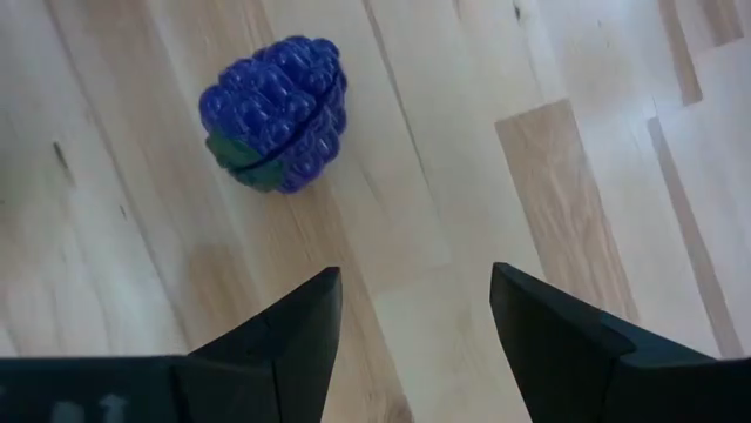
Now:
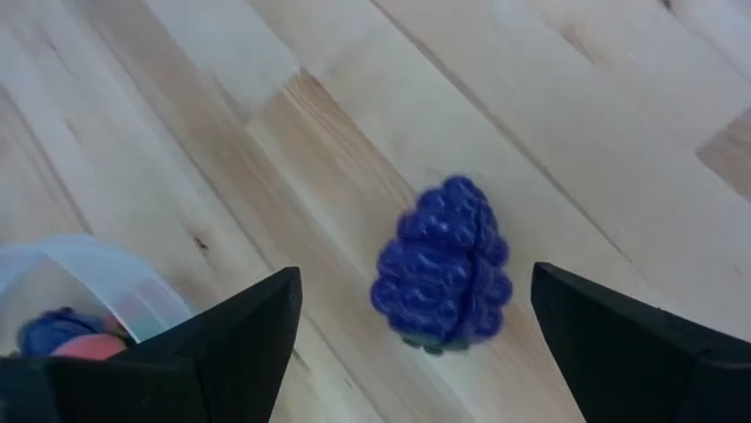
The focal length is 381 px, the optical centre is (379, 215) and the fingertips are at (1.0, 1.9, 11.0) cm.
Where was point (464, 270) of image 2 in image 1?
[308, 106]
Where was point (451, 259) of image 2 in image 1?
[300, 91]
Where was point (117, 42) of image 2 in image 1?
out of view
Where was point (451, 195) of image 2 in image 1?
[318, 49]
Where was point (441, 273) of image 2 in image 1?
[285, 99]
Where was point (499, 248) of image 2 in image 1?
[341, 115]
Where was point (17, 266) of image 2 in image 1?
out of view
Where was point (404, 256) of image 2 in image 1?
[255, 71]
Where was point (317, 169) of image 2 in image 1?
out of view
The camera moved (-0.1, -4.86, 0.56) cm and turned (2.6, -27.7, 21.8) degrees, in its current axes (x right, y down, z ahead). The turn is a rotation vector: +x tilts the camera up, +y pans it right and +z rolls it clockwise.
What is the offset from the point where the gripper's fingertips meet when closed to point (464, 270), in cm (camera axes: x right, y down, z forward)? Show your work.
Match in image 1: (308, 106)
Lens distortion: small
With the camera's turn undone = (308, 106) rotated by (-2.6, 27.7, -21.8) degrees = (459, 123)
Shift in y = 123 − 270 = -147 px
Pixels from centre = 123 − 215 = -92 px
Depth = (focal length × move down − pixels from centre × move ahead) ÷ shift = (381 × (-4.86) − (-92) × 0.56) ÷ (-147) = (-1851.66 − (-51.52)) ÷ (-147) = -1800.14 ÷ (-147) = 12.2 cm
Right of the camera = (x − centre x) × depth ÷ focal length = (464 − 379) × 12.2 ÷ 381 = 2.7 cm
Down from the camera = (y − centre y) × depth ÷ focal length = (270 − 215) × 12.2 ÷ 381 = 1.8 cm
Offset = (right, down, depth) − fingertips = (2.7, 1.8, 12.2) − (1.0, 1.9, 11.0) = (1.7, -0.1, 1.2) cm
Between the fingers? maybe
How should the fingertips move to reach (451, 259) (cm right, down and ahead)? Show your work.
Match in image 1: (300, 91)
Lens distortion: small
With the camera's turn undone = (300, 91) rotated by (-2.6, 27.7, -21.8) degrees = (446, 113)
Shift in y = 113 − 259 = -146 px
Pixels from centre = 113 − 215 = -102 px
Depth = (focal length × move down − pixels from centre × move ahead) ÷ shift = (381 × (-4.86) − (-102) × 0.56) ÷ (-146) = (-1851.66 − (-57.12)) ÷ (-146) = -1794.54 ÷ (-146) = 12.3 cm
Right of the camera = (x − centre x) × depth ÷ focal length = (451 − 379) × 12.3 ÷ 381 = 2.3 cm
Down from the camera = (y − centre y) × depth ÷ focal length = (259 − 215) × 12.3 ÷ 381 = 1.4 cm
Offset = (right, down, depth) − fingertips = (2.3, 1.4, 12.3) − (1.0, 1.9, 11.0) = (1.3, -0.5, 1.3) cm
Between the fingers? maybe
